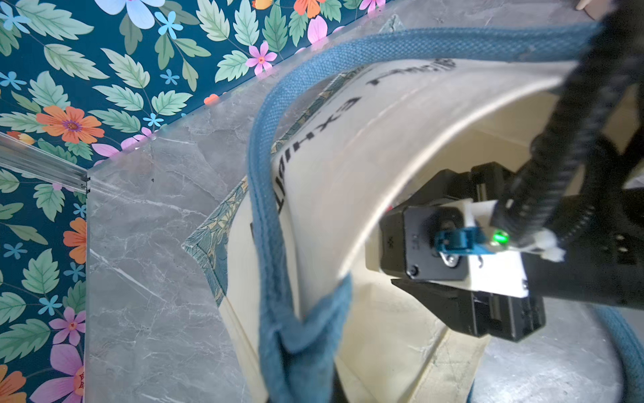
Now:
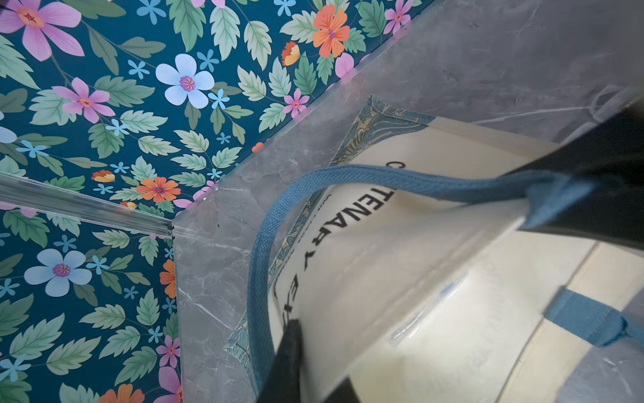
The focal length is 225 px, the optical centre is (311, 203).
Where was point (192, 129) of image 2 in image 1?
[128, 53]
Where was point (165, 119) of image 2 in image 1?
[90, 28]
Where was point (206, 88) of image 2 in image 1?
[153, 4]
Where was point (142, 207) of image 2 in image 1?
[43, 144]
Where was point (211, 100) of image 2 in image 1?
[159, 22]
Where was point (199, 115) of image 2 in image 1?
[139, 37]
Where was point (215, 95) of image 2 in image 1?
[164, 17]
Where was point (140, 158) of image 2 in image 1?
[45, 74]
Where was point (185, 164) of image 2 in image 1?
[114, 99]
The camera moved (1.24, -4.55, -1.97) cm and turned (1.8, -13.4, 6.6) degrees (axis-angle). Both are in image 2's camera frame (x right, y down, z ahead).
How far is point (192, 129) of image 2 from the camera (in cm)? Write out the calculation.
Same point in image 1: (128, 53)
Lens distortion: small, but non-square pixels can throw off triangulation
Depth ≈ 45.5 cm
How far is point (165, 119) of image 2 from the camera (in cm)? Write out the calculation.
Same point in image 1: (90, 28)
Lens distortion: small, but non-square pixels can throw off triangulation
Depth ≈ 42.3 cm
